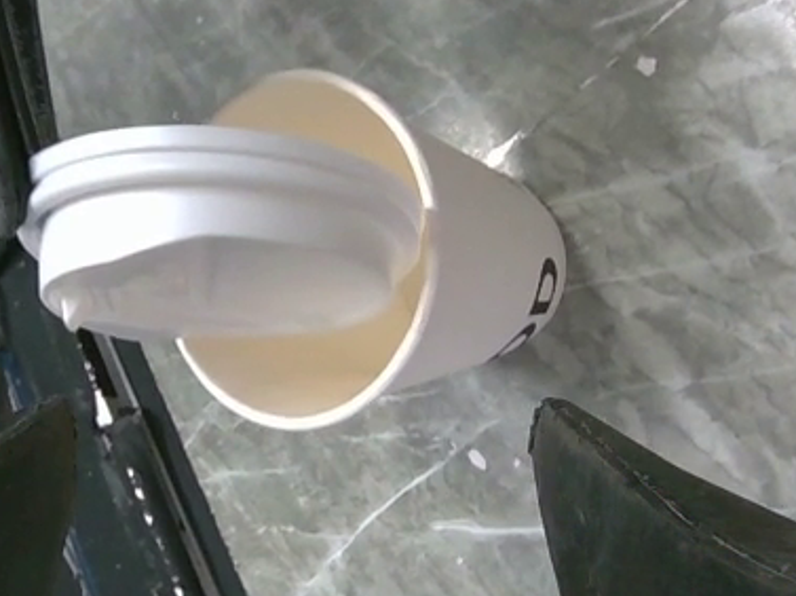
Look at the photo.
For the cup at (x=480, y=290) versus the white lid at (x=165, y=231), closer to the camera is the white lid.
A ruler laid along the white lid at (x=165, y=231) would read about 8.1 centimeters.
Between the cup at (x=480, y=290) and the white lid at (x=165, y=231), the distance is 8.9 centimeters.
